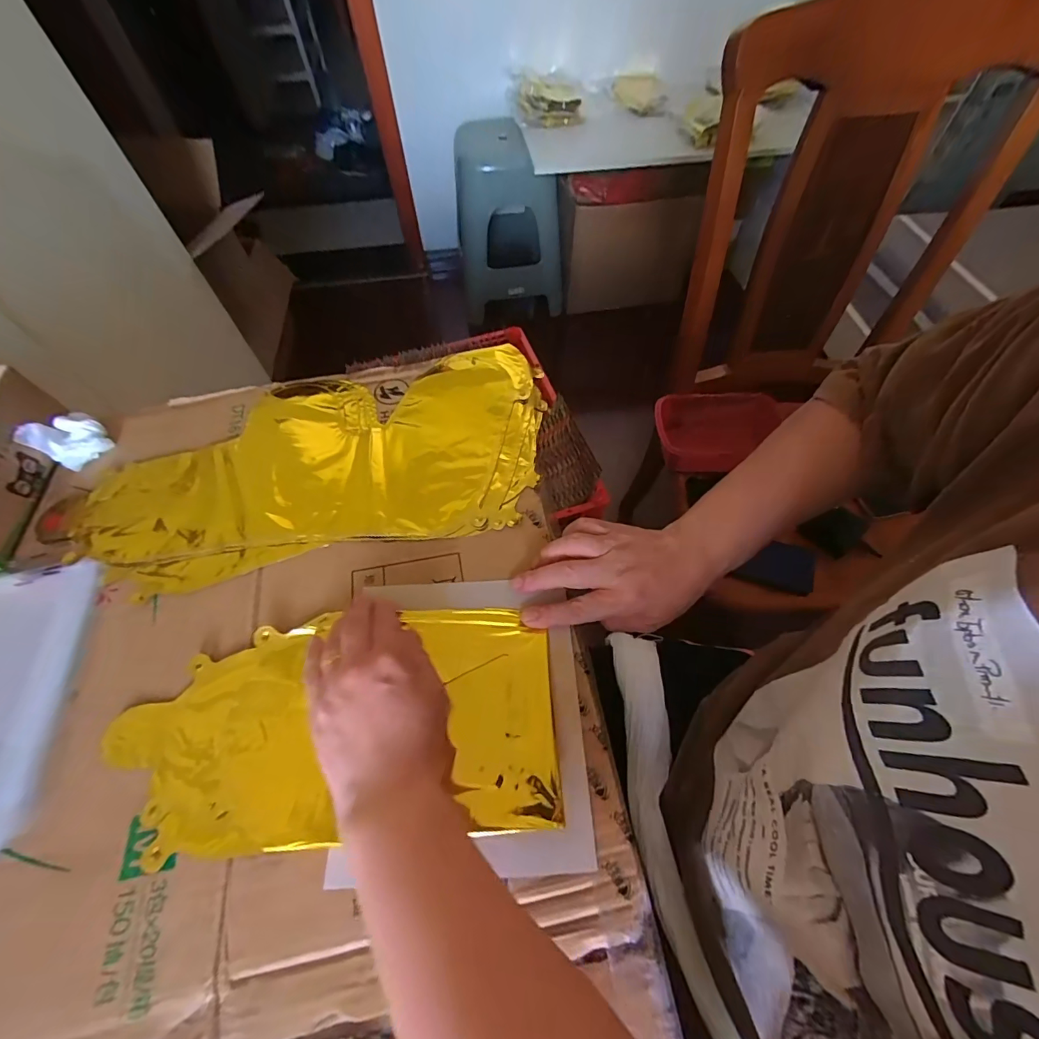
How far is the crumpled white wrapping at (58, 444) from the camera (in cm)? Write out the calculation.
Endpoints: (13, 435), (114, 445)
True size ≈ 9.8 cm
Apparent size = √((114 − 13)² + (445 − 435)²) = 101 px
Focal length ≈ 450 px
Distance = focal length × true size / apparent size = 450 × 9.8 / 101 = 43.7 cm
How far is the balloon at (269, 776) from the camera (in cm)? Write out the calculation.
Endpoints: (103, 757), (552, 708)
True size ≈ 31.4 cm
Apparent size = √((552 − 103)² + (757 − 708)²) = 452 px
Distance = focal length × true size / apparent size = 450 × 31.4 / 452 = 31.3 cm
